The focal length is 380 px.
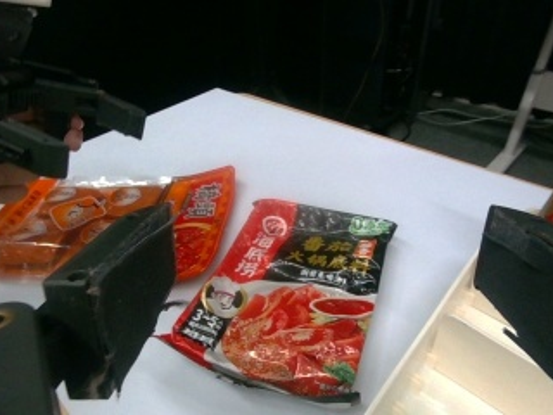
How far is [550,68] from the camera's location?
1619mm

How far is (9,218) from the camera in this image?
42.2cm

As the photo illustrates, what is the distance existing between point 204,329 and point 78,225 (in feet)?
0.676

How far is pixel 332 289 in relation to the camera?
0.318 metres

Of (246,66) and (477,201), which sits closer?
(477,201)

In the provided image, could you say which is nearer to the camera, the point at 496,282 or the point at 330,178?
the point at 496,282

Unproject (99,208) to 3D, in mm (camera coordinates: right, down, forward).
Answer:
(-198, 1, 426)

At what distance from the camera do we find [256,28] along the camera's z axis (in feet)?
4.977

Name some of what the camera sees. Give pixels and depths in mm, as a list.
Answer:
- orange-red packet [95,217]: 414 mm

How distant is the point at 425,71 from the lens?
164.3 centimetres

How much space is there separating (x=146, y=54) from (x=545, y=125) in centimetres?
189.3

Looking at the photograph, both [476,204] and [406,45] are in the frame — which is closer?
[476,204]

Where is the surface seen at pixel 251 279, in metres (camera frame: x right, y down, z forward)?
(-0.022, 0.064, 0.335)

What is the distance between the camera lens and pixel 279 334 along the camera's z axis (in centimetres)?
27.2

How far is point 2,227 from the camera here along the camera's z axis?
1.349 ft

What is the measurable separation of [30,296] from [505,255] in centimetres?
40.4

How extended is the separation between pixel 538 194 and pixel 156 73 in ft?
4.293

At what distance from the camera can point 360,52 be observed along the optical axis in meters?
1.565
